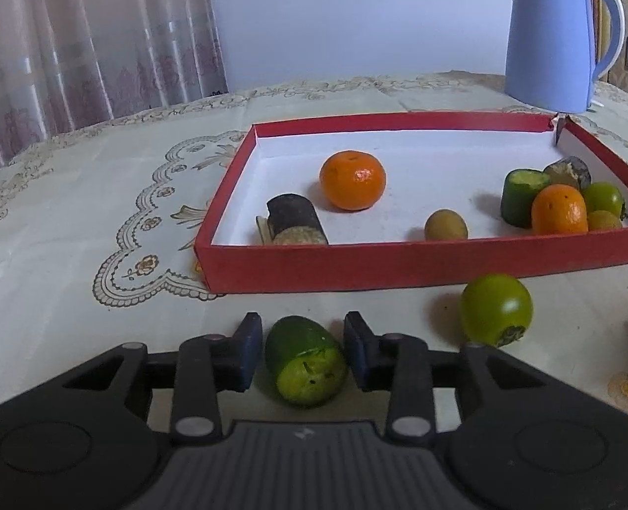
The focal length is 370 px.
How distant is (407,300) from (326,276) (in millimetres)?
43

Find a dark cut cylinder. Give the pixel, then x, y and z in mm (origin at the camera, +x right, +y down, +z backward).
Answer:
[297, 220], at (-8, -18, -188)

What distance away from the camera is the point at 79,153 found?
0.434 m

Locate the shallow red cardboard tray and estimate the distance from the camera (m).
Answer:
(438, 259), 0.173 m

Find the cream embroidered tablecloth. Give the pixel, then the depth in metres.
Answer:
[42, 264], 0.233 metres

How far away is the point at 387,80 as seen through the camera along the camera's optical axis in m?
0.563

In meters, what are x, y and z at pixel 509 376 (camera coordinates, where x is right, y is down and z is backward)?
(0.049, 0.031, -0.080)

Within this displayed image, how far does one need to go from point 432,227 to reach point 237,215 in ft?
0.433

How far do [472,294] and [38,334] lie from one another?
0.790 feet

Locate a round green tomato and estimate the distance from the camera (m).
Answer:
(496, 310), 0.142 m

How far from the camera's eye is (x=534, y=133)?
12.03 inches

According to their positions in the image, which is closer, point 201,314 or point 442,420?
point 442,420

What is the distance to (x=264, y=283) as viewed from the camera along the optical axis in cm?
18.9

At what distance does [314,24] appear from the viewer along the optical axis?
39.70 inches

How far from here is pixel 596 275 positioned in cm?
17.6

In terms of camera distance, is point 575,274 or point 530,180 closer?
point 575,274

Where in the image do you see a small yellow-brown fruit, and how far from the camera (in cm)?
(445,226), 19.0 cm

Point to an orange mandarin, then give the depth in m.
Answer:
[352, 180], 0.228 m

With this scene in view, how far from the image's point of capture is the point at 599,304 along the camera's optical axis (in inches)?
6.27

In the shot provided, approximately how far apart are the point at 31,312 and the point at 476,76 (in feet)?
2.359

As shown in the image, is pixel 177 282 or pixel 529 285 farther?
pixel 177 282

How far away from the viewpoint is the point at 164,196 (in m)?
0.297

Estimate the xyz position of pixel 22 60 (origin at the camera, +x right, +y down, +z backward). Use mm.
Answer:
(-644, -417, -537)
